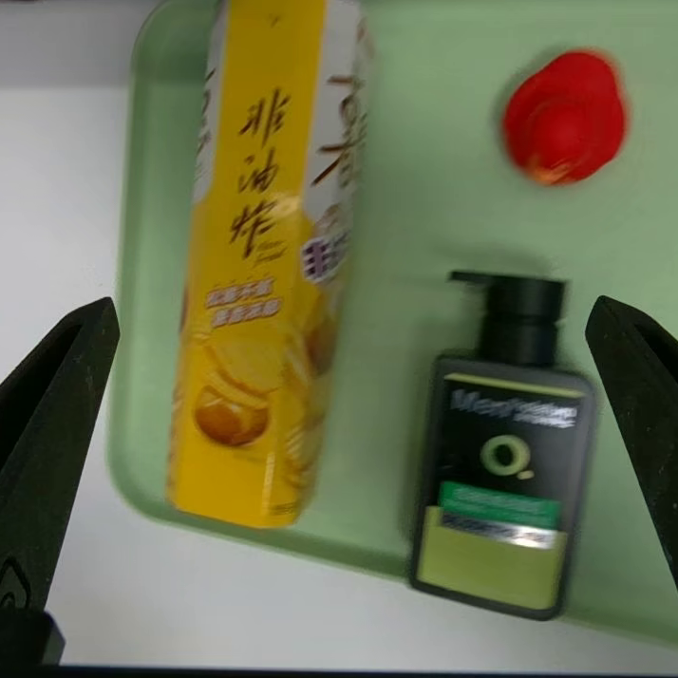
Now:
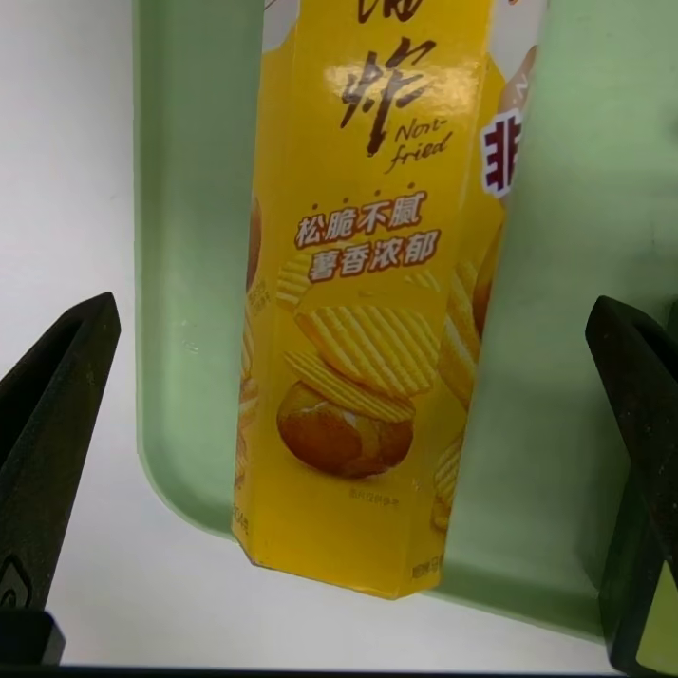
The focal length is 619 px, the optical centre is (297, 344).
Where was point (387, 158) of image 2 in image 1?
[254, 259]
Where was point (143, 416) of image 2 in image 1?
[110, 435]
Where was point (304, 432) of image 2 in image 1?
[209, 418]
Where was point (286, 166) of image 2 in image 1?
[202, 262]
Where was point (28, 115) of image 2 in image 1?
[49, 227]
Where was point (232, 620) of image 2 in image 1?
[166, 600]
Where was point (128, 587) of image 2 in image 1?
[88, 578]
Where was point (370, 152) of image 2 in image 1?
[245, 256]
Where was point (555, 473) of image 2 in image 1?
[384, 468]
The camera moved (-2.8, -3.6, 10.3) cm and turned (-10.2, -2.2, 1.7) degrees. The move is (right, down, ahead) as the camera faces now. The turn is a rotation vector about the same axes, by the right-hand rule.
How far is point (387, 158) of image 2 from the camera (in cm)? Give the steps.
In image 1: (254, 259)
Lens distortion: small
Corrected for the turn = (254, 259) rotated by (10.2, 2.2, -1.7) degrees = (272, 144)
Disparity in x = 272 − 387 = -115 px
Pixels from centre = 272 − 297 = -25 px
Depth = (focal length × move right − pixels from centre × move ahead) ÷ disparity = (619 × (-2.8) − (-25) × 10.3) ÷ (-115) = (-1733.2 − (-257.5)) ÷ (-115) = -1475.7 ÷ (-115) = 12.8 cm
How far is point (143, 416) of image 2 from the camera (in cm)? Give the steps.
In image 1: (110, 435)
Lens distortion: small
Corrected for the turn = (110, 435) rotated by (10.2, 2.2, -1.7) degrees = (139, 329)
Disparity in y = 329 − 416 = -87 px
Pixels from centre = 329 − 344 = -15 px
Depth = (focal length × move down − pixels from centre × move ahead) ÷ disparity = (619 × (-3.6) − (-15) × 10.3) ÷ (-87) = (-2228.4 − (-154.5)) ÷ (-87) = -2073.9 ÷ (-87) = 23.8 cm
